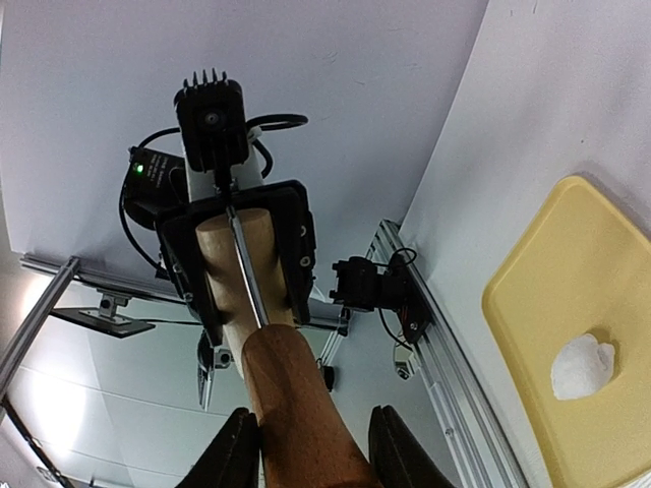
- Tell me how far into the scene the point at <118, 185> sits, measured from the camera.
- ~26.4 inches.
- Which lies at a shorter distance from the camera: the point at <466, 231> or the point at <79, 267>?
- The point at <466, 231>.
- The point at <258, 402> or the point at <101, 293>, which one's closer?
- The point at <258, 402>.
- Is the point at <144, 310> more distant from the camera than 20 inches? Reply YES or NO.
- YES.
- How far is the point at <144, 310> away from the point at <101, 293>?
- ~5.1 inches.
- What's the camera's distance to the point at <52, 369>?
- ~33.6 inches.
